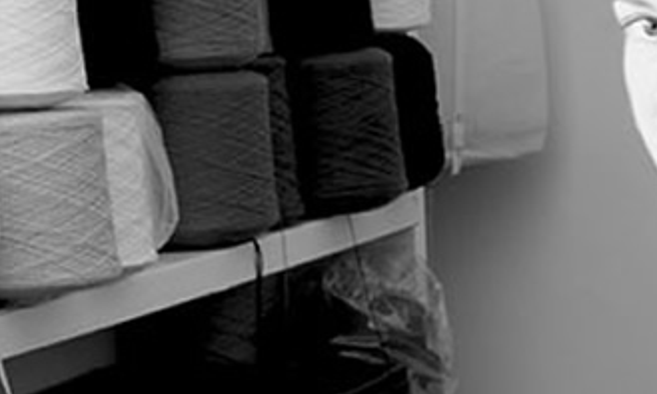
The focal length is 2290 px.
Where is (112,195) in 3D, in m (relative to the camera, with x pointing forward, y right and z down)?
(2.40, -0.23, 0.00)

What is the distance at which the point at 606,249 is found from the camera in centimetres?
389

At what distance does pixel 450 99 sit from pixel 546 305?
60cm

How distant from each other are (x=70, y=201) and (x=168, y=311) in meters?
0.76

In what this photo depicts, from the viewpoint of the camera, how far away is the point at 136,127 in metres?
2.46

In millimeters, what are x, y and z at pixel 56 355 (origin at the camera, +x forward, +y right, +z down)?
(2983, -355, 206)

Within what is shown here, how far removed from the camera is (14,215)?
7.37 feet

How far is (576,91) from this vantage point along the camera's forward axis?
3.84 meters

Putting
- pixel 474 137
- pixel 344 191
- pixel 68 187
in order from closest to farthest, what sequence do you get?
pixel 68 187
pixel 344 191
pixel 474 137

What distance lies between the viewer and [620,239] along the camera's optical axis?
3889 millimetres

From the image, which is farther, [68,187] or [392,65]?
[392,65]

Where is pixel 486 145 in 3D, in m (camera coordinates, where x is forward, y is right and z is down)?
(3.54, 0.24, -0.08)

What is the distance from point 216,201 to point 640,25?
5.37 ft

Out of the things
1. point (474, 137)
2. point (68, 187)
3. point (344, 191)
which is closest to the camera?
point (68, 187)

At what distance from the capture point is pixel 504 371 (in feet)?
12.9

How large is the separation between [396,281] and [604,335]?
0.78 metres

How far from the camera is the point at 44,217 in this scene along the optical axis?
7.44ft

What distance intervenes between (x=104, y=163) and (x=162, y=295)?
0.26 metres

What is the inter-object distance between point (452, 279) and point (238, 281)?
1.22 meters

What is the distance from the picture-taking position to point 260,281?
2879 mm

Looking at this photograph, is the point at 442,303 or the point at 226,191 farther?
the point at 442,303

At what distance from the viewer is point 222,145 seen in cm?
263
